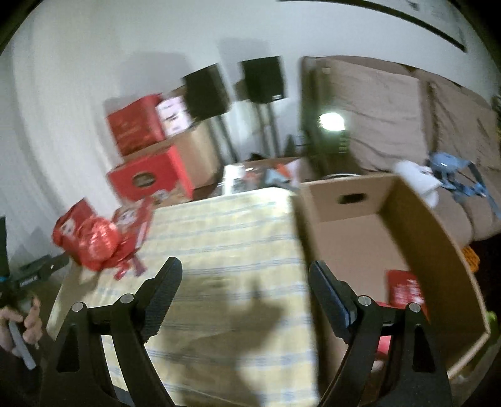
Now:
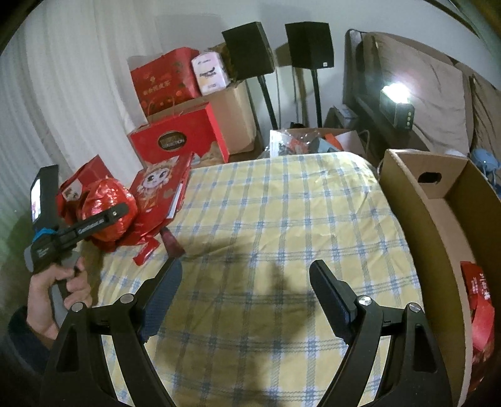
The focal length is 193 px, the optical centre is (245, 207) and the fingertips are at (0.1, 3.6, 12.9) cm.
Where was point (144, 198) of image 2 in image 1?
[120, 232]
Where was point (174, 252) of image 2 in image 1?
[140, 271]
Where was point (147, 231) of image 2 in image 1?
[123, 257]
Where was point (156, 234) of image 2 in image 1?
[129, 259]
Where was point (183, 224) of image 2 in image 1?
[148, 251]
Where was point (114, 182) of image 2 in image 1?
[102, 220]
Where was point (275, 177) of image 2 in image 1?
[211, 214]
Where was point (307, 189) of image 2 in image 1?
[232, 222]
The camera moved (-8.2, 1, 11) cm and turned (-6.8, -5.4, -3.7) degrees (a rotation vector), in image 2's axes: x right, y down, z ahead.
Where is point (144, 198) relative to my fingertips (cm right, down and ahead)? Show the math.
In image 1: (120, 232)
Lens distortion: too large to triangulate
Depth: about 31.0 cm
Right of the camera: about -18.0 cm
Down from the camera: about -1.7 cm
Offset = (right, down, depth) - fingertips = (-18.0, -1.7, 31.0) - (0.1, 3.6, 12.9) = (-18.1, -5.3, 18.1) cm
Is that point where the fingertips would close? no
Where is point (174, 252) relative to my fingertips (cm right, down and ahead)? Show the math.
In image 1: (140, 271)
Lens distortion: too large to triangulate
Depth: about 23.3 cm
Right of the camera: about -9.2 cm
Down from the camera: about 5.8 cm
Offset = (right, down, depth) - fingertips = (-9.2, 5.8, 23.3) - (0.1, 3.6, 12.9) = (-9.3, 2.2, 10.4) cm
Is that point where the fingertips would close? no
